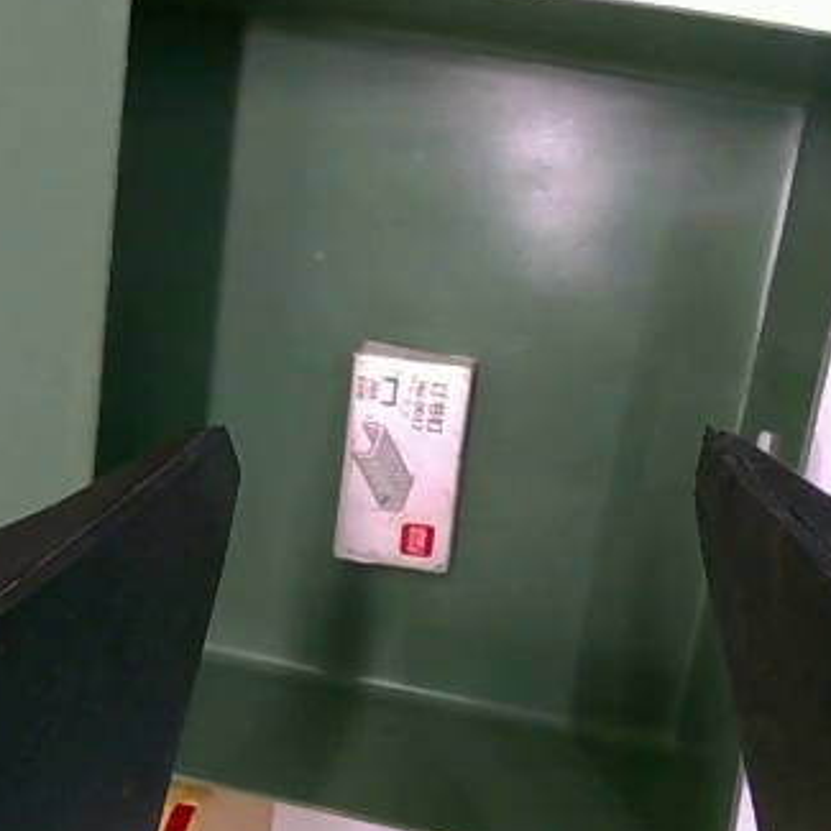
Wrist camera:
**Question:** Left or right: which way does the green box located at [597, 198] travel to reach the small white eraser in this shot?
**Answer:** left

**Question:** With the gripper camera view in mind, would the small white eraser be narrower than 6 cm?
**Answer:** yes

**Question:** Which way, up or down in the image, would the small white eraser have to slide to end up at the green box located at [597, 198]?
**Answer:** up

